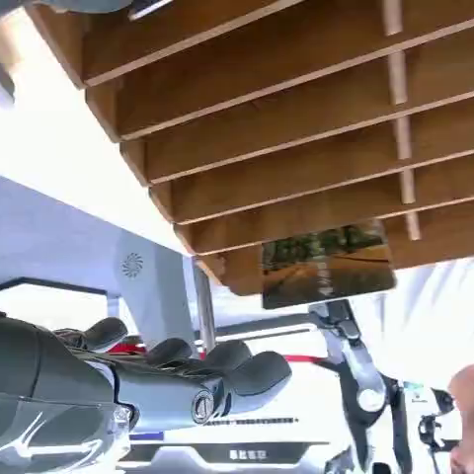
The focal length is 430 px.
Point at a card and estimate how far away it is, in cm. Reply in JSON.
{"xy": [328, 261], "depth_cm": 18.7}
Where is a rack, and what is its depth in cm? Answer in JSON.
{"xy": [348, 148], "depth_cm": 17.6}
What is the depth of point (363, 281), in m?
0.18
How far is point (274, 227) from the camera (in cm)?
20.5
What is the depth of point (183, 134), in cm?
18.3
